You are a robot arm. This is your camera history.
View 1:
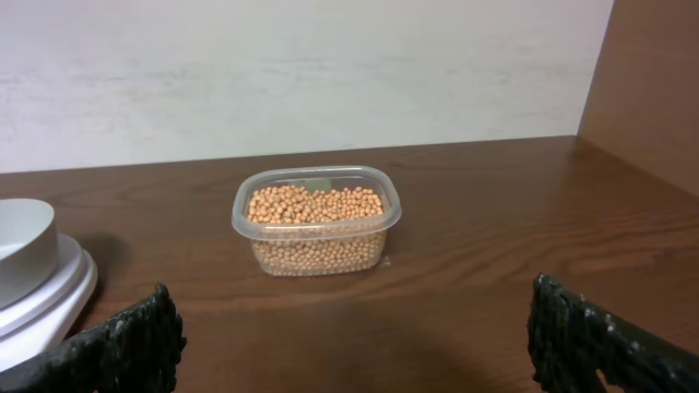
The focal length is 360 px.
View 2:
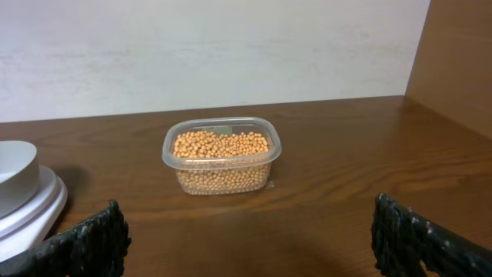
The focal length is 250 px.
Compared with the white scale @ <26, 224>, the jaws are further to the right in the image.
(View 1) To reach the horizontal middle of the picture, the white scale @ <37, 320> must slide right.
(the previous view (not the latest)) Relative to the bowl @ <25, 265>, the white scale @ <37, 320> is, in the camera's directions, 0.0 centimeters to the right, 4.5 centimeters down and 1.0 centimeters forward.
